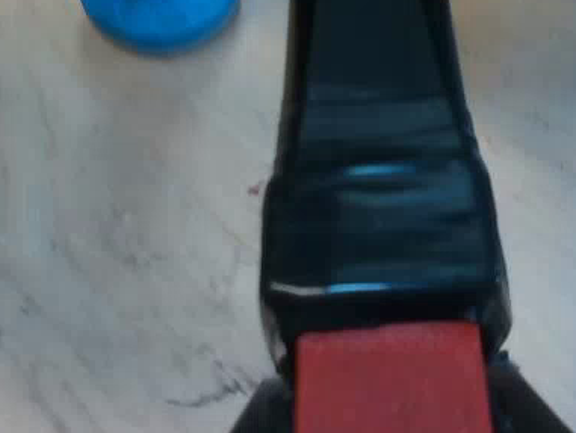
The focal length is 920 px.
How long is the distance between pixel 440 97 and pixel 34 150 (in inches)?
8.09

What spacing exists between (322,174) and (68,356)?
0.572ft

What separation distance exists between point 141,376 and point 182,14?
0.112 meters

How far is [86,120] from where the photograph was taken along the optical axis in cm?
29.2

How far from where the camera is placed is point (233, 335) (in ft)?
0.838

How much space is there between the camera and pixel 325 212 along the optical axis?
0.318 feet

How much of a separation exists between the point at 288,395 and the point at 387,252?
0.061 feet

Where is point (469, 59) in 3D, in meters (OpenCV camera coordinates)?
(0.058, -0.050, 0.291)

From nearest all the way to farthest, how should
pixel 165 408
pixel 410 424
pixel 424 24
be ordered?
1. pixel 410 424
2. pixel 424 24
3. pixel 165 408

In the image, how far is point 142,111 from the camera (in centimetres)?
29.2

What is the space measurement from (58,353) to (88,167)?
0.058 m

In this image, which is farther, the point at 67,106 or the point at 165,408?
the point at 67,106

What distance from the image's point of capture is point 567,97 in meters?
0.282

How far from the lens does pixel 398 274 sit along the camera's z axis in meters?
0.092

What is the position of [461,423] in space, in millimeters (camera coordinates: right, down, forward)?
(17, 20, 88)

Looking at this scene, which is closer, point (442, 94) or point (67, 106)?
point (442, 94)

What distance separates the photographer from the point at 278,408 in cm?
9.6

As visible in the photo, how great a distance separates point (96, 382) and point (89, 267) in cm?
3.4

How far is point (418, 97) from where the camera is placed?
0.105m

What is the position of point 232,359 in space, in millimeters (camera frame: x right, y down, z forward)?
(-15, 39, 252)

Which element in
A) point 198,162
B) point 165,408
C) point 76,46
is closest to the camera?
point 165,408

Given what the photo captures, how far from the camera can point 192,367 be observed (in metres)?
0.252

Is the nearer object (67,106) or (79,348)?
(79,348)
